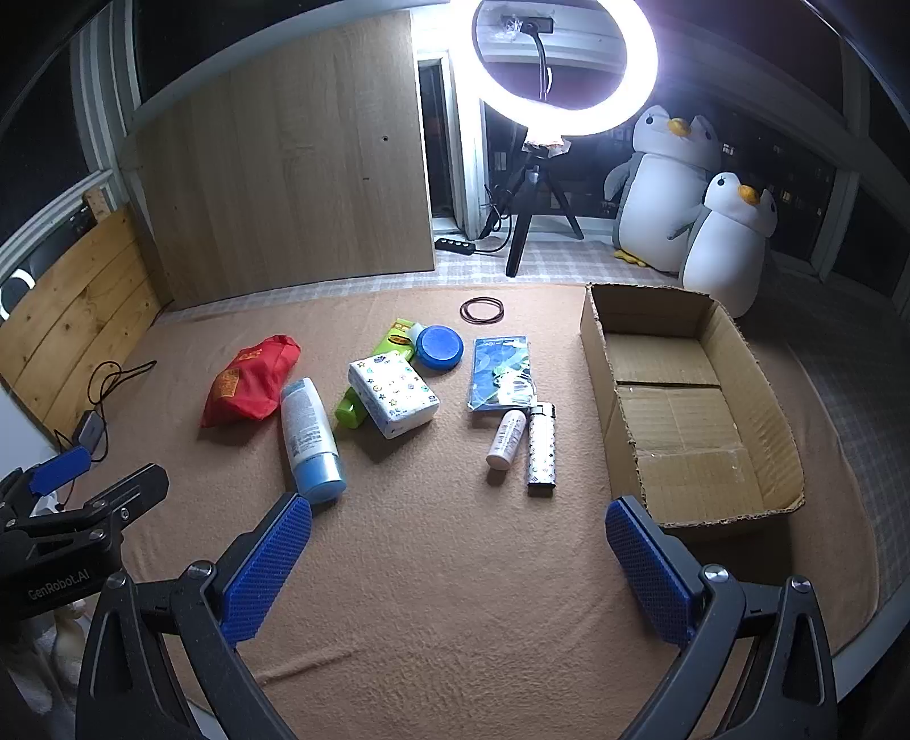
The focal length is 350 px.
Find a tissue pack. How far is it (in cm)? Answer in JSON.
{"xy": [393, 396], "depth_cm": 29.2}
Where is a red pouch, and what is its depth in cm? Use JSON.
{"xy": [251, 382], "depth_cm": 32.1}
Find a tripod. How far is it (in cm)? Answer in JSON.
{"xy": [534, 179], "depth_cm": 41.0}
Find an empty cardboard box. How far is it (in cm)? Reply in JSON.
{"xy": [689, 410], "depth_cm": 29.3}
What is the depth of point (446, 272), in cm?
49.1
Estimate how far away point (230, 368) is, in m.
0.328
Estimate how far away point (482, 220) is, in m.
0.526
